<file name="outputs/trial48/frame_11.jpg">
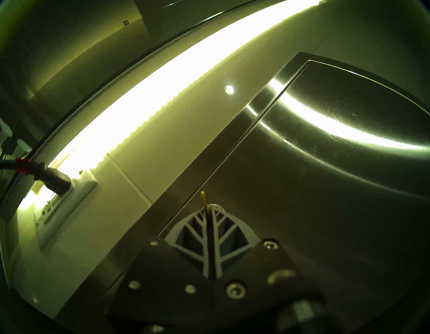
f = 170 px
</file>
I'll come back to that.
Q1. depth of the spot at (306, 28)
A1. 0.299m

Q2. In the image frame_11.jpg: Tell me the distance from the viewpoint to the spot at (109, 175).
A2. 0.191m

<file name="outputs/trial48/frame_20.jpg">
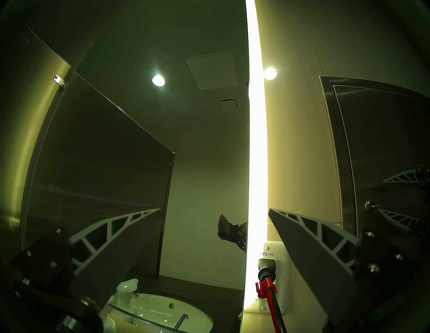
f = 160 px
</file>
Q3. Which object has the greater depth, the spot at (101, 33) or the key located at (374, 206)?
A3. the spot at (101, 33)

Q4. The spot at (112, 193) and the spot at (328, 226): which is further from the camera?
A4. the spot at (112, 193)

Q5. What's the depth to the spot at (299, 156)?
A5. 0.292m

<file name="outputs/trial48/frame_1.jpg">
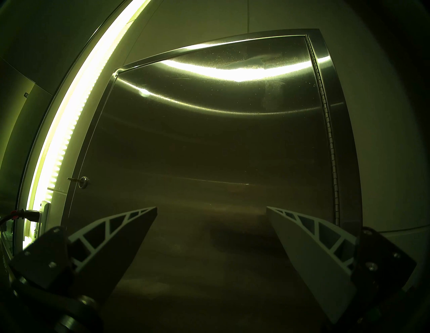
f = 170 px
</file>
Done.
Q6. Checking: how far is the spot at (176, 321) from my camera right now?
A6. 0.150m

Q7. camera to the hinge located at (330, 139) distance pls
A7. 0.169m

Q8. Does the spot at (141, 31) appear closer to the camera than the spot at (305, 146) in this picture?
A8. no

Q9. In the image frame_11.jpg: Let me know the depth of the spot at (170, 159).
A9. 0.179m

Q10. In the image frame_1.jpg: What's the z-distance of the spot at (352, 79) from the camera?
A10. 0.205m

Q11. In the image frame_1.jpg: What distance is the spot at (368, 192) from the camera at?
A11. 0.158m

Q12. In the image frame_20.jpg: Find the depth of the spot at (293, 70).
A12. 0.357m

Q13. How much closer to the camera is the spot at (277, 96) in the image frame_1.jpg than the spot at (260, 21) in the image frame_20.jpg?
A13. 0.226m

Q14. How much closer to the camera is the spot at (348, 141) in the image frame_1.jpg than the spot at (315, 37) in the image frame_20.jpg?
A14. 0.216m

